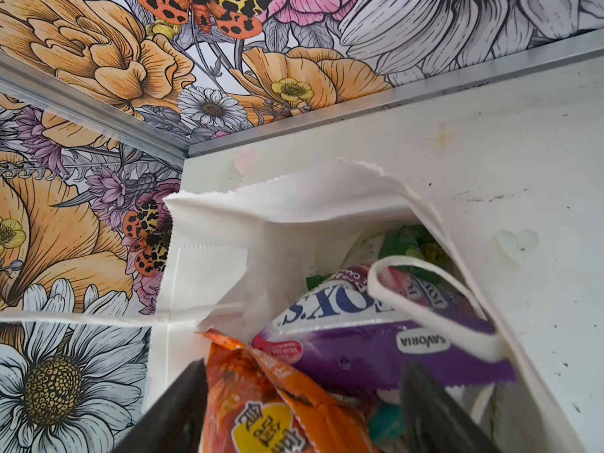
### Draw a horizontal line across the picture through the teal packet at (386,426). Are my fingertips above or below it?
Above.

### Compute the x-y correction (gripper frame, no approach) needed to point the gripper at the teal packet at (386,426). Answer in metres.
0.049 m to the right, 0.089 m down.

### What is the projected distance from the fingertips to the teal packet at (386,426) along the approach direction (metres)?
0.034 m.

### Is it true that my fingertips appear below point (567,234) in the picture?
Yes.

